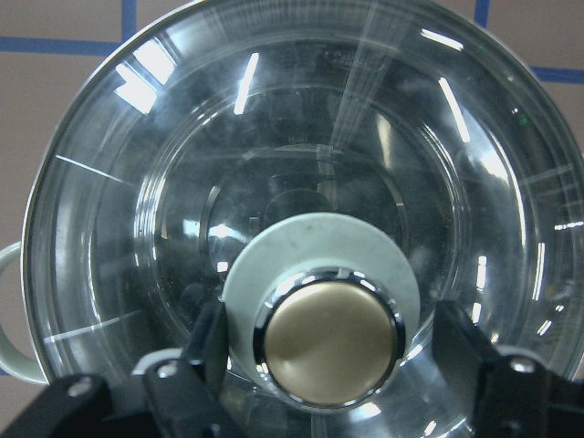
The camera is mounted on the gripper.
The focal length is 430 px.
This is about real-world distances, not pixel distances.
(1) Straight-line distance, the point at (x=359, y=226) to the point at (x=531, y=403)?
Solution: 69 mm
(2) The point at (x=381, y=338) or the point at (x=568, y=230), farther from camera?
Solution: The point at (x=568, y=230)
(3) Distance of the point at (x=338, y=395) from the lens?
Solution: 133 mm
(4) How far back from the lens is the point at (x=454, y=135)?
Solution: 195 mm
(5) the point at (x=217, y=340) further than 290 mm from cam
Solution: Nope
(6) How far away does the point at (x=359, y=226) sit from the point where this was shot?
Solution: 142 mm
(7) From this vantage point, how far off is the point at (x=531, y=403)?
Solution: 92 mm
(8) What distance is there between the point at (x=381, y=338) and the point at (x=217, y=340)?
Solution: 49 mm
